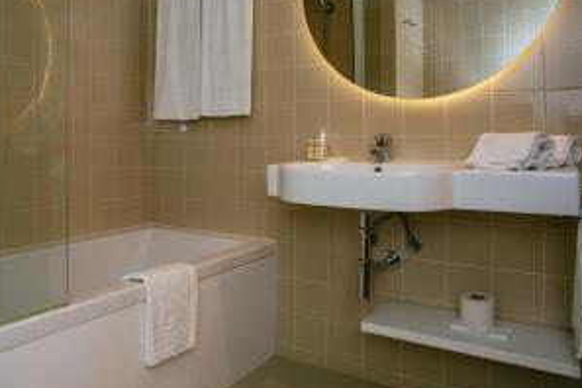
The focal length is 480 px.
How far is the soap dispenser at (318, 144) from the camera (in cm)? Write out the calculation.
Endpoints: (319, 129), (319, 161)
Real size: about 13.5 cm
Apparent size = 161 - 129 = 32 px
Distance from the camera = focal length * real size / apparent size = 480 * 13.5 / 32 = 202.5 cm
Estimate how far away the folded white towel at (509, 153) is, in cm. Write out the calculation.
Endpoints: (470, 152), (551, 151)
Real size: about 24.9 cm
Apparent size = sqrt((551 - 470)^2 + (152 - 151)^2) = 81 px
Distance from the camera = focal length * real size / apparent size = 480 * 24.9 / 81 = 147.6 cm
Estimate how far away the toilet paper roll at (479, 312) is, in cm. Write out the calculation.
Endpoints: (477, 292), (477, 331)
Real size: about 13.3 cm
Apparent size = 331 - 292 = 39 px
Distance from the camera = focal length * real size / apparent size = 480 * 13.3 / 39 = 163.7 cm
